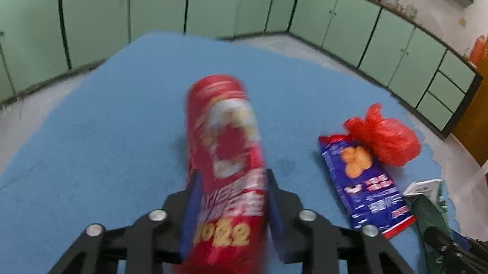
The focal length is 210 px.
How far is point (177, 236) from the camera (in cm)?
6.6
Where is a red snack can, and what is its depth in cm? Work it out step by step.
Pixel: (227, 175)
Edges: (189, 176), (266, 181)
Apparent size = √((266 − 189)² + (181 − 176)²) = 77 px
True size ≈ 3.9 cm
Distance = focal length × true size / apparent size = 210 × 3.9 / 77 = 10.6 cm
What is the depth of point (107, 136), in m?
0.189
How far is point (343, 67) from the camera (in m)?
1.886
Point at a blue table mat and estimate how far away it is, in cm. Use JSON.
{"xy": [73, 157], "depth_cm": 16.1}
